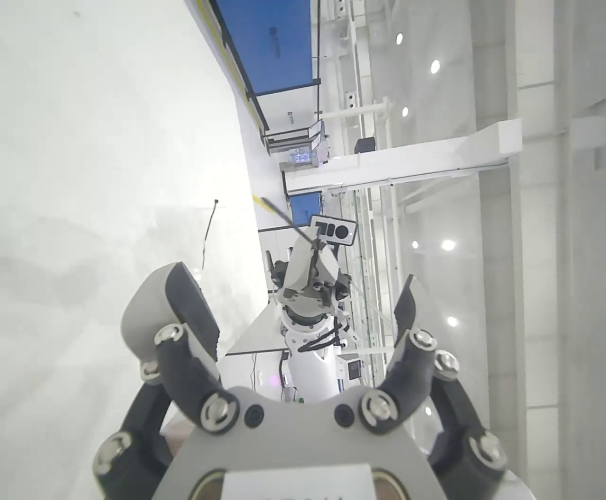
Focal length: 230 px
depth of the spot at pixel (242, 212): 0.490 metres
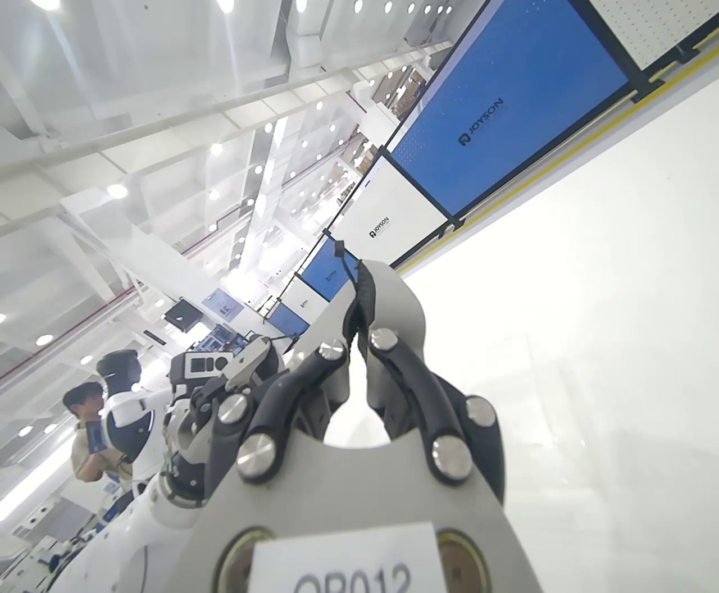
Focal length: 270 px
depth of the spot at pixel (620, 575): 0.120 metres
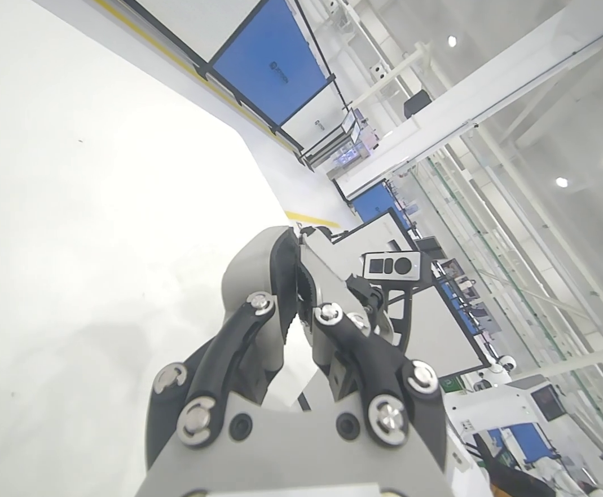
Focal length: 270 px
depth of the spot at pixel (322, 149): 3.713 metres
